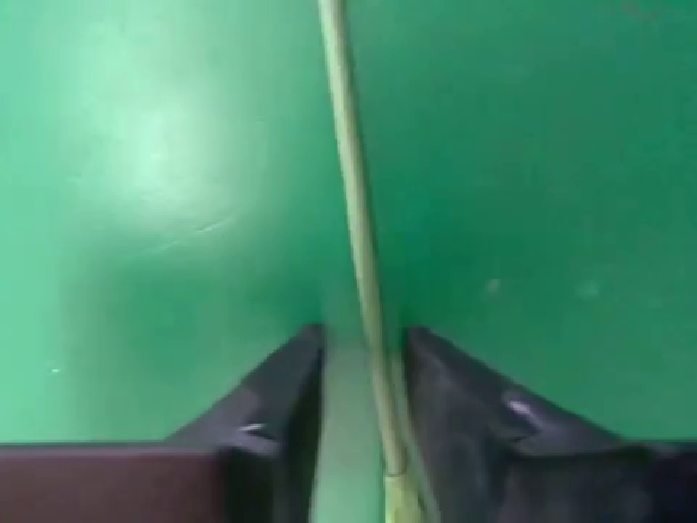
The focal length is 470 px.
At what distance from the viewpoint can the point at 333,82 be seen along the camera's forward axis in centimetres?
9.6

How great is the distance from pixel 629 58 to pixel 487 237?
4.6 cm

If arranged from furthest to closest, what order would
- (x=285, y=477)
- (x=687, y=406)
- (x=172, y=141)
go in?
(x=687, y=406) > (x=172, y=141) > (x=285, y=477)

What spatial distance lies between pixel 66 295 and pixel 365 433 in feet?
0.257

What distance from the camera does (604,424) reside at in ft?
0.394

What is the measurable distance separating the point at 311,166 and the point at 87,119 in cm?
4.8

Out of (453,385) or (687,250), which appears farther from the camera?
(687,250)

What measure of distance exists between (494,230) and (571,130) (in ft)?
0.086

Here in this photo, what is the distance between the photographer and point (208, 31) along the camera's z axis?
94 millimetres

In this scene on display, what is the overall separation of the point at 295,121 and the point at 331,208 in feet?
0.065

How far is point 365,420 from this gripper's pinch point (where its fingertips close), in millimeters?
20

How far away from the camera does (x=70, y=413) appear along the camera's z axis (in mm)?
110

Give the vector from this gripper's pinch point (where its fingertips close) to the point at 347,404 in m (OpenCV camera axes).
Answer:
(-0.003, 0.015, 0.004)

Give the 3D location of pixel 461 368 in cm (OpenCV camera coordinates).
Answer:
(1.9, 1.8, 8.1)

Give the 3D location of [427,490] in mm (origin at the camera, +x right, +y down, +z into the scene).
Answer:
(19, 55, 114)

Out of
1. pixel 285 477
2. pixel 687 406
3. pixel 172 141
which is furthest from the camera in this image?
pixel 687 406

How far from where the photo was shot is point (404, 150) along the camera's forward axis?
0.335 feet

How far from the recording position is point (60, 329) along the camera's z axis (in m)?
0.105

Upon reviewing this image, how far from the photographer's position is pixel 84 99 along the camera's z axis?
0.094 meters

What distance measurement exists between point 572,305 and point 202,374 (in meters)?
0.089

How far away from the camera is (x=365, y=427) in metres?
0.116

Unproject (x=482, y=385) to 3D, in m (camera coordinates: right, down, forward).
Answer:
(0.021, 0.019, 0.074)

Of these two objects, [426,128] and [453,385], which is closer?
[453,385]

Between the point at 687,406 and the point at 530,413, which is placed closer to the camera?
the point at 530,413

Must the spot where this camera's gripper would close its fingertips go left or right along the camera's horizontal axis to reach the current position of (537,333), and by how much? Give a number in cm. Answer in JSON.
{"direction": "right", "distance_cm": 4.1}

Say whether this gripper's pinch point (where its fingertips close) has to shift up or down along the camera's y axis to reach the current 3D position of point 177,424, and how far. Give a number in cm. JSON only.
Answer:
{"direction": "down", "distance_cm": 2.0}

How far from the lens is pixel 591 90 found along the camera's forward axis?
0.102 m
